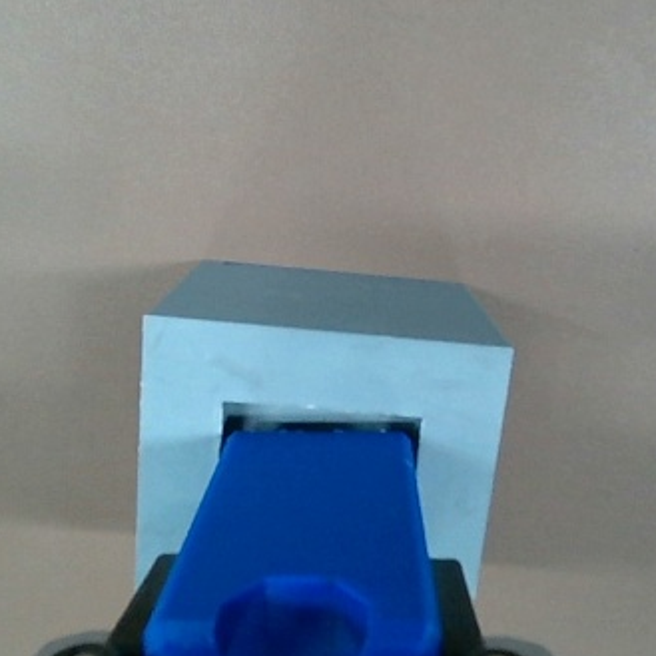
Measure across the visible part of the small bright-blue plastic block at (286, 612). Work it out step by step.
Real size ≈ 4.5 cm
Opposite edges: (154, 612), (437, 612)
Apparent size = 437 - 154 = 283 px
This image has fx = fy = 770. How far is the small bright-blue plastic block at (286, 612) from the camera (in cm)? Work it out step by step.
Distance from the camera = focal length × real size / apparent size = 770 × 4.5 / 283 = 12.2 cm
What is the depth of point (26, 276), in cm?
25.7
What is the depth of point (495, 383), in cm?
19.0
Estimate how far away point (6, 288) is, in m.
0.26
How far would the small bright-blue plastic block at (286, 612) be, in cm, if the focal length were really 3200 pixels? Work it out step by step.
Distance from the camera = focal length × real size / apparent size = 3200 × 4.5 / 283 = 50.9 cm
